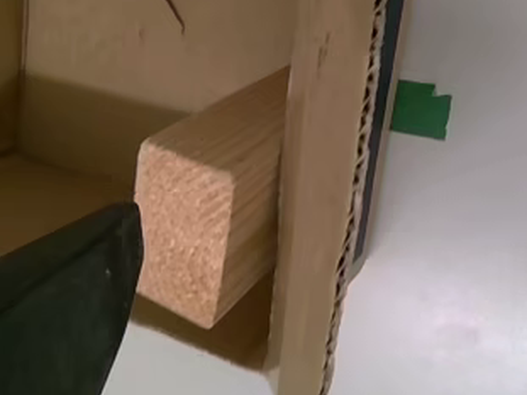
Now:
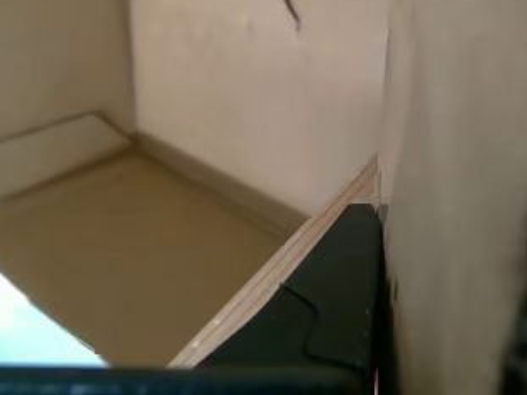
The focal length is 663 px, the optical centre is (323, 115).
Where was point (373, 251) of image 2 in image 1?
on the gripper
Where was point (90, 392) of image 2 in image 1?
on the gripper
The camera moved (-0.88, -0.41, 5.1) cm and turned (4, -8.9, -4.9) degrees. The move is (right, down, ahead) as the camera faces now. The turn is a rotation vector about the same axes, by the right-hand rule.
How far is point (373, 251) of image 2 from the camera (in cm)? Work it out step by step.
In image 1: it moves with the camera, so can't triangulate
Estimated depth ≈ 8.7 cm
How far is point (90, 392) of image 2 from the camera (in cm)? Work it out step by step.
In image 1: it moves with the camera, so can't triangulate
Estimated depth ≈ 3.5 cm
